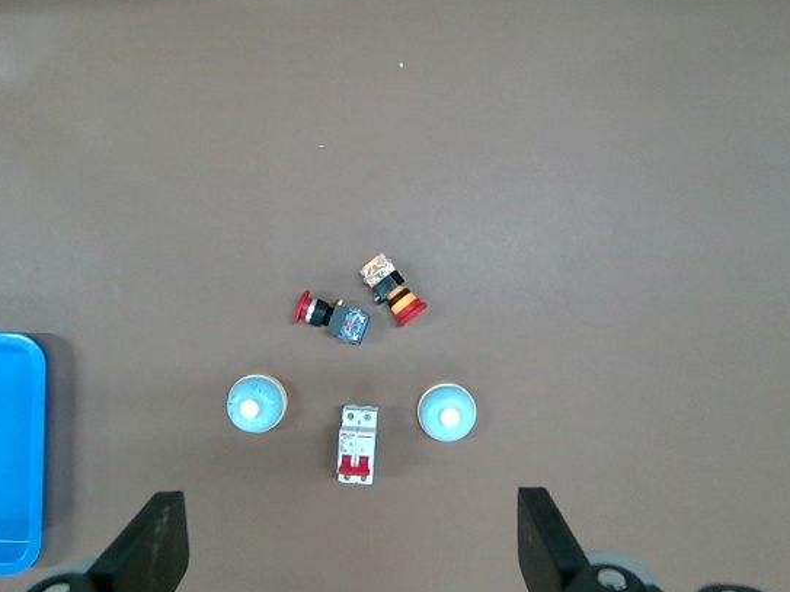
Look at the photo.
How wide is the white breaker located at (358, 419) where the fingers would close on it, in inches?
1.4 inches

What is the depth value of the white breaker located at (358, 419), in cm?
58.7 centimetres

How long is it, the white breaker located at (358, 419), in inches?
3.0 inches

